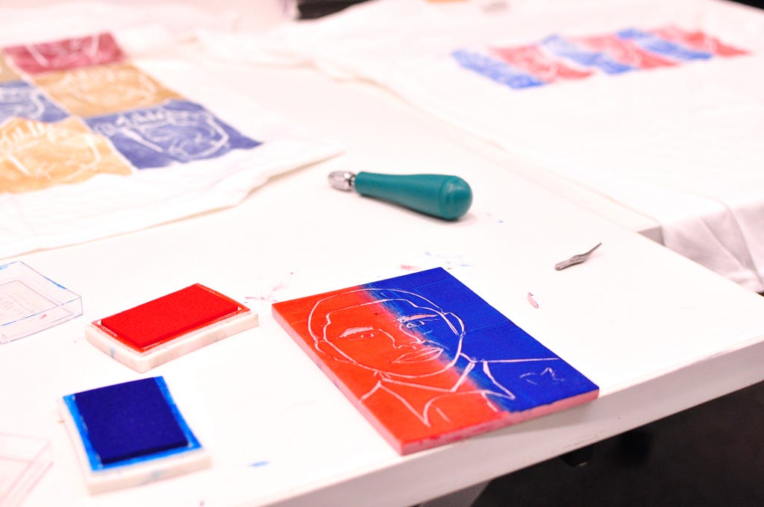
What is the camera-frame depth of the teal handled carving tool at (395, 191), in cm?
72.9
